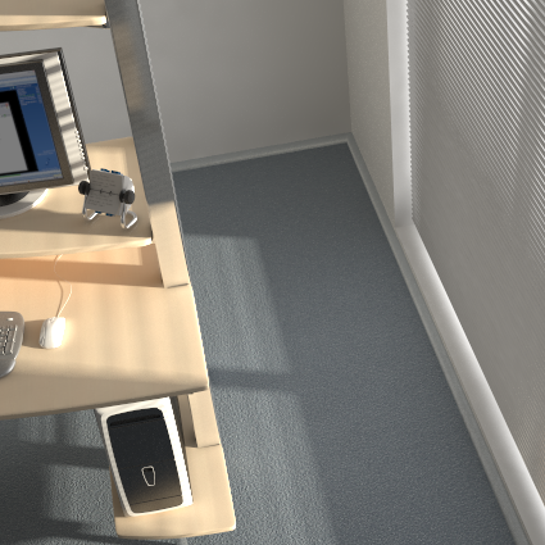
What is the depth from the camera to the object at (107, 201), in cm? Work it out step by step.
Edge pixels: (123, 174), (123, 228)
Physical span across the view ≈ 13.9 cm
Span in pixels = 228 − 174 = 54 px
Focal length ≈ 1140 px
Depth = focal length × physical span / span in pixels = 1140 × 13.9 / 54 = 293.4 cm
